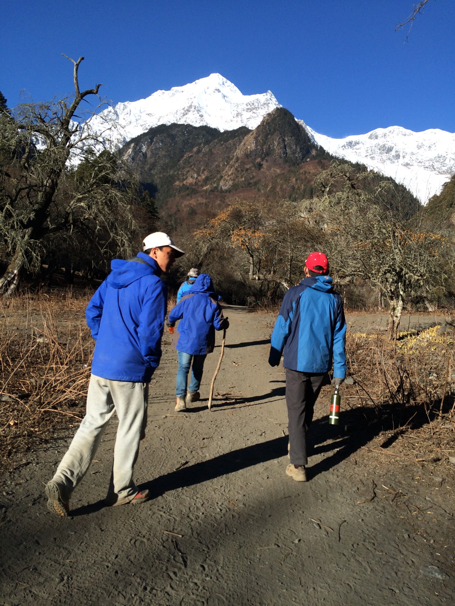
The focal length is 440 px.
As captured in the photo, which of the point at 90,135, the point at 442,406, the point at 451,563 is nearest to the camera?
the point at 451,563

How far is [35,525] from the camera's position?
295 cm

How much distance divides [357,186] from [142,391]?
2990cm

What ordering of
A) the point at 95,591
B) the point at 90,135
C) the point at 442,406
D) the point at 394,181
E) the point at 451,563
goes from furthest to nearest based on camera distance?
the point at 90,135 > the point at 394,181 > the point at 442,406 > the point at 451,563 > the point at 95,591

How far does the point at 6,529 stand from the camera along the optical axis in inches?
113

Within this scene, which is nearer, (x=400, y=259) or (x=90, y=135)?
(x=400, y=259)

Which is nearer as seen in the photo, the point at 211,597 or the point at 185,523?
the point at 211,597

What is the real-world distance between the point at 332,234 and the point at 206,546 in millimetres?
16911

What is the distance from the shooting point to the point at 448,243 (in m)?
14.5

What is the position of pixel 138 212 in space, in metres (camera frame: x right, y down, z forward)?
(-6.84, -6.96, 34.12)

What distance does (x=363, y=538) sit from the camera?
3045 mm

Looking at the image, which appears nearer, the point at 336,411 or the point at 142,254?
the point at 142,254

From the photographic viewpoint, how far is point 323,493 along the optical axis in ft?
12.1

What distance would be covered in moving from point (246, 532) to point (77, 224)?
1778 centimetres

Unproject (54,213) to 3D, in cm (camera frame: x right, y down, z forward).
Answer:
(-829, -431, 2119)

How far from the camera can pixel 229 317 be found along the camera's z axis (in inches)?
715

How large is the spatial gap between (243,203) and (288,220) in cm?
637

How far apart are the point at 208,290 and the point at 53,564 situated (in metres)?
3.84

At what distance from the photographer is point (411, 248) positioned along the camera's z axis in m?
11.8

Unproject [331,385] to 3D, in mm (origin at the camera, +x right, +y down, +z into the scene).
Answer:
(1697, 1354, 7211)

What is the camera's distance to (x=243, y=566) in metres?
2.67

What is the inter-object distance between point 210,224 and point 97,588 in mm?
31966

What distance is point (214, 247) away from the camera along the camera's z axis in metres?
32.9
